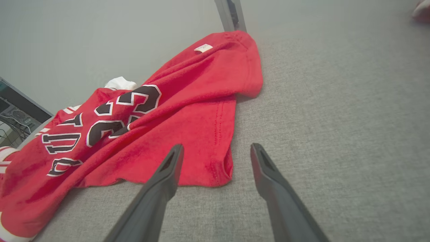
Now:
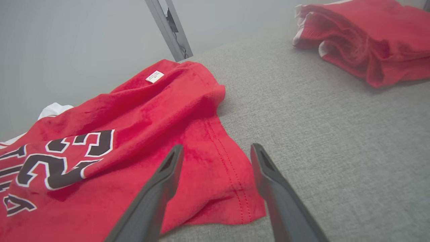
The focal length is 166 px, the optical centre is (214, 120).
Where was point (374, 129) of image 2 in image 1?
out of view
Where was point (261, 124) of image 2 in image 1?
[395, 111]
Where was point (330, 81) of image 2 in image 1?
out of view
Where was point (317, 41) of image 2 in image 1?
out of view
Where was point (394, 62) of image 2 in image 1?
out of view
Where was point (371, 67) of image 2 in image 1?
out of view
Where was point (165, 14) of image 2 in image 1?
out of view
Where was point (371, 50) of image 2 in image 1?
out of view
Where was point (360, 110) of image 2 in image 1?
out of view
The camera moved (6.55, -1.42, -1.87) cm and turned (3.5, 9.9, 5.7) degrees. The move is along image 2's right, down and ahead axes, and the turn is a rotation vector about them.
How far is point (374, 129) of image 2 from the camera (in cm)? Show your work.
Match in image 1: out of view, so can't triangulate
Depth by eye ≈ 12.1 cm
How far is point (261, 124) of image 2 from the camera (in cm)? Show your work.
Match in image 1: (395, 111)
Lens distortion: too large to triangulate
Depth by eye ≈ 15.5 cm
